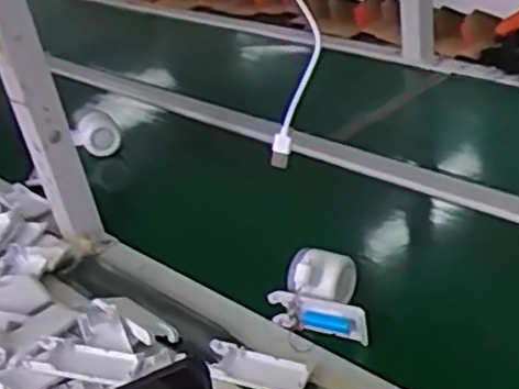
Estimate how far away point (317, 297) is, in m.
0.71
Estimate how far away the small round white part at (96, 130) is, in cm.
111.6
